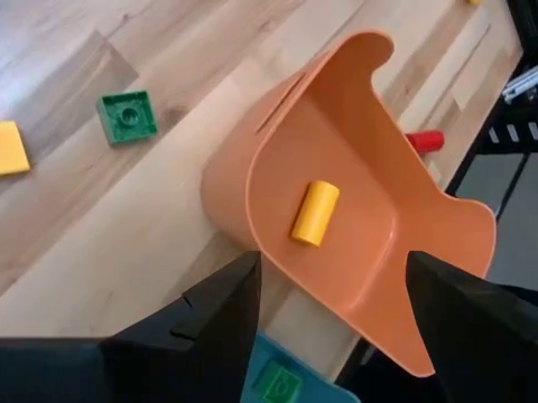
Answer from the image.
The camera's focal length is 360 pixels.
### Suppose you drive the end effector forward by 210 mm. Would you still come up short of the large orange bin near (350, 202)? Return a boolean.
true

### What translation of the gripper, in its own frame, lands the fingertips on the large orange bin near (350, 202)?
49 mm right, 82 mm down, 291 mm forward

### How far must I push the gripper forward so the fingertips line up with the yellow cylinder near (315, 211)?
230 mm

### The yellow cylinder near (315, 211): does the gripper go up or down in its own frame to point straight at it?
down

